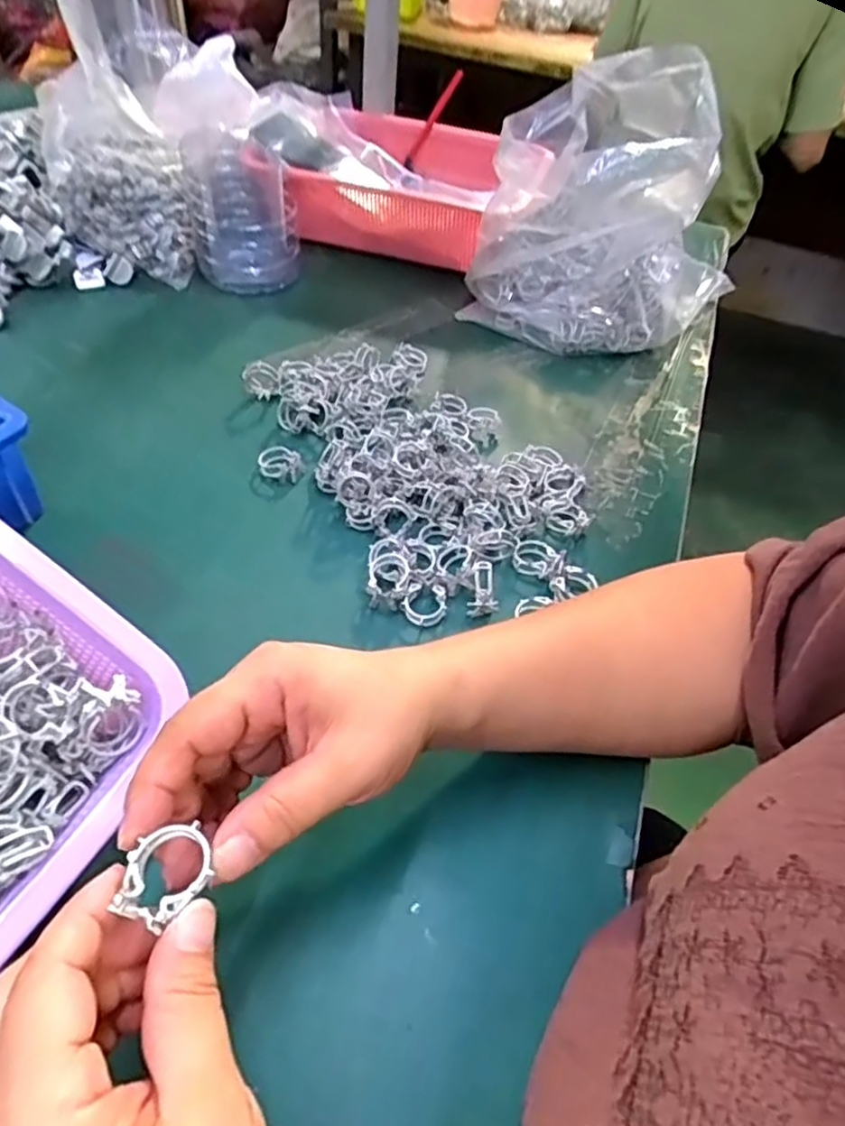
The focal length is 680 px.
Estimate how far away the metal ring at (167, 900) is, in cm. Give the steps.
Endpoints: (110, 912), (199, 823)
Real size ≈ 4.0 cm
Apparent size = √((199 − 110)² + (912 − 823)²) = 126 px
Distance from the camera = focal length × real size / apparent size = 680 × 4.0 / 126 = 21.6 cm
